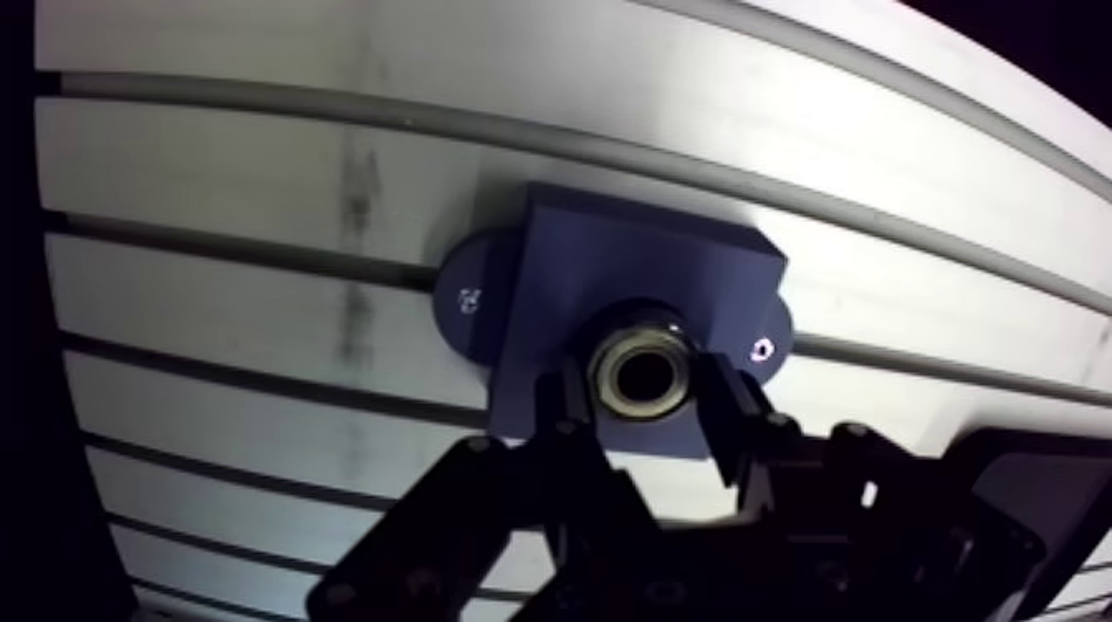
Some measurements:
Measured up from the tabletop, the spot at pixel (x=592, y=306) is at 1.0 inches.
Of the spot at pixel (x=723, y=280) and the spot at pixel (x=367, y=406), the spot at pixel (x=367, y=406) is lower.
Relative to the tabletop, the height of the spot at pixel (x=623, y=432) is 1.0 inches.
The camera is 7.1 inches above the tabletop.
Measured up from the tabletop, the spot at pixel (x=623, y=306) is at 1.0 inches.
